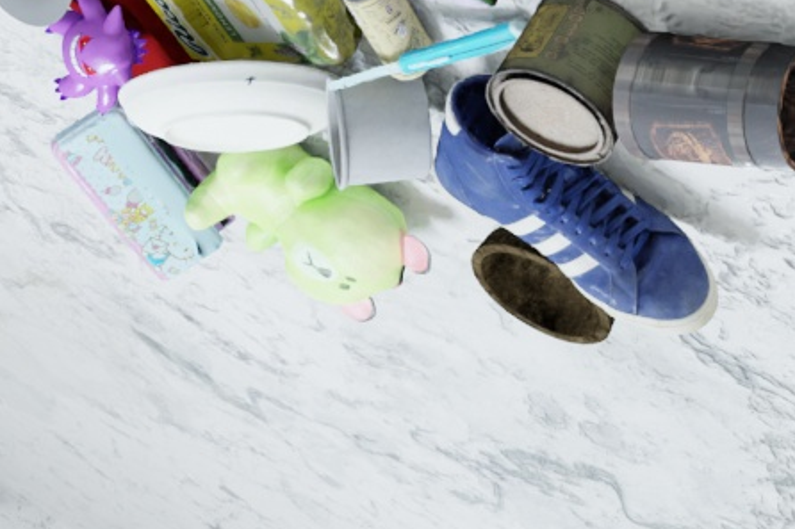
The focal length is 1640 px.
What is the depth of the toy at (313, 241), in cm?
140.7
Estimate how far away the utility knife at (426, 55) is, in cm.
113.8
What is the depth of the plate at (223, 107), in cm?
128.2
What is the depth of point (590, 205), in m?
1.096
